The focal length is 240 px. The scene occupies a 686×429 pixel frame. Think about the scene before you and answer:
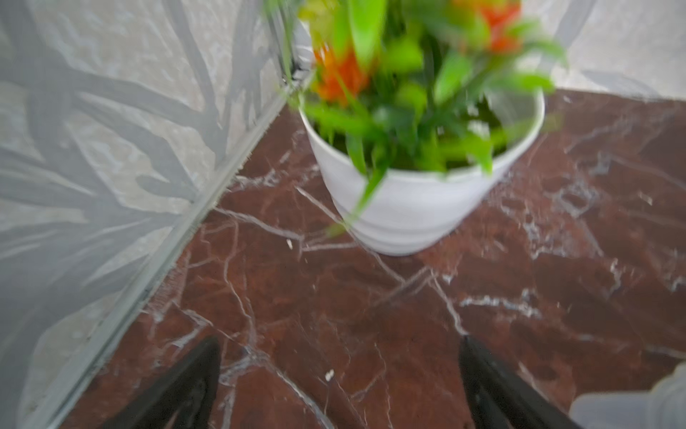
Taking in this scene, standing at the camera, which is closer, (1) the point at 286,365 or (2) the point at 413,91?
(2) the point at 413,91

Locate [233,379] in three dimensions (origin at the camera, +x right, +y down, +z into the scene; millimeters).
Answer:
(-76, 110, 169)

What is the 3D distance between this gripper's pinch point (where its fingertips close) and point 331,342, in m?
0.090

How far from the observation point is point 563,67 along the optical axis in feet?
1.049

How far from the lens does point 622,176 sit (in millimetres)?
229

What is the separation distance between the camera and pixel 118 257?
253 mm

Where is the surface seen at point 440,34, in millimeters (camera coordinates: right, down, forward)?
(30, -50, 72)

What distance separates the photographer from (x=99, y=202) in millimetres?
228

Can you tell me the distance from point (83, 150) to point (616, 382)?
0.430 metres

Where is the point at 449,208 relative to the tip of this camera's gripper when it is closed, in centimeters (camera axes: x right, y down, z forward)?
(5.5, -5.3, 2.7)

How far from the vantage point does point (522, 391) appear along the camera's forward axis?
66 mm

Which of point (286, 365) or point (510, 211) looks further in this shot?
point (510, 211)

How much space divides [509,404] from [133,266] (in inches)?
13.55

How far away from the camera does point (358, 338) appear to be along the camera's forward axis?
0.176 meters

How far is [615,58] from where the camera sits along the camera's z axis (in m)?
0.296

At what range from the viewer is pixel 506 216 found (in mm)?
218

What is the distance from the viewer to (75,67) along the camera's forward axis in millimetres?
194

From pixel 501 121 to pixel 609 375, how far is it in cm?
16.7

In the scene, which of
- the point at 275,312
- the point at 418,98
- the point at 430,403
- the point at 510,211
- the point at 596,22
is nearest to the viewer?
the point at 418,98

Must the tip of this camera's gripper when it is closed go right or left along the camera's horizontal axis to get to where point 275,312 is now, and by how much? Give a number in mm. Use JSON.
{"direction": "left", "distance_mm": 53}

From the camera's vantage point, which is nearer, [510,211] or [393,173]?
[393,173]

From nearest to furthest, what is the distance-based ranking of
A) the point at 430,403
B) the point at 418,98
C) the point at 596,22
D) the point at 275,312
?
1. the point at 418,98
2. the point at 430,403
3. the point at 275,312
4. the point at 596,22

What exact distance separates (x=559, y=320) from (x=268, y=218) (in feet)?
0.810

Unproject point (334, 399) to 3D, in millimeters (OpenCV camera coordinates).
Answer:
(-4, 115, 158)

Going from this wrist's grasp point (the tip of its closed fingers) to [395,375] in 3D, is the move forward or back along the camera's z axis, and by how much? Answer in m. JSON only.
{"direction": "forward", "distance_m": 0.067}

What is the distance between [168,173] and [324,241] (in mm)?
211

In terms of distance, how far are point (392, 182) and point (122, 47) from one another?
0.926ft
